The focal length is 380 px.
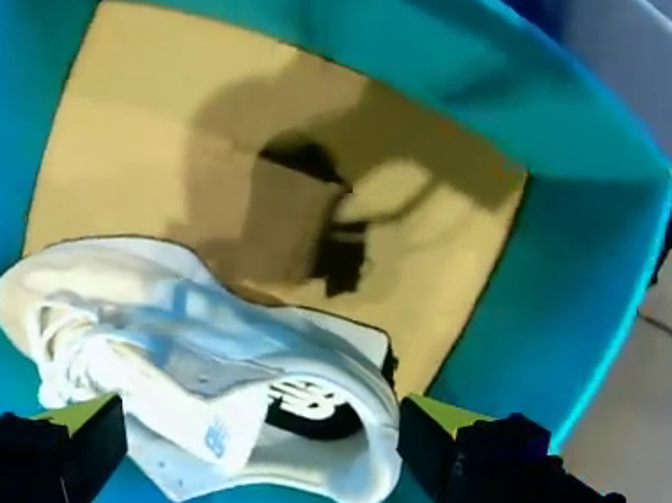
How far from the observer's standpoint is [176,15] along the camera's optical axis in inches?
8.22

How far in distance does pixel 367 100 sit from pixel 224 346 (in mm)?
181

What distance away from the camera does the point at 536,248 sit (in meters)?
0.238

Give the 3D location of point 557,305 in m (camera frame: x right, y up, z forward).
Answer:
(0.138, -0.031, 0.200)

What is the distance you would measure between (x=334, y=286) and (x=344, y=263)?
18 millimetres

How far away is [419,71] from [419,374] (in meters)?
0.223

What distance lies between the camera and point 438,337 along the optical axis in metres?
0.285

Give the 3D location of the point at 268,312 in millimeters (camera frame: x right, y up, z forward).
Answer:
(-44, -41, 245)

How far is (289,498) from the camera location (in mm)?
219

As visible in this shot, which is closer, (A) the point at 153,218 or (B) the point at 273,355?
(B) the point at 273,355

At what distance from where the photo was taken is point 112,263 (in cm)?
19.8

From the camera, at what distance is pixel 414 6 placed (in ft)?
0.422

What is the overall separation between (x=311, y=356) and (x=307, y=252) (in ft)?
0.285

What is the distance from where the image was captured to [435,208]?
26.3 centimetres

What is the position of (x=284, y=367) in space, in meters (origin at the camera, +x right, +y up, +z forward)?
(-0.024, -0.057, 0.175)

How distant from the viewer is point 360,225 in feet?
0.849

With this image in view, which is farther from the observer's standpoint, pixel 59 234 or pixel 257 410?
pixel 59 234

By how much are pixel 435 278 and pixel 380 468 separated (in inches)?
5.76

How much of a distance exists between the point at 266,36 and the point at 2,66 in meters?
0.174

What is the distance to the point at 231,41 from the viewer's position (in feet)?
0.722

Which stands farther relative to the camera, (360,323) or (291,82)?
(360,323)
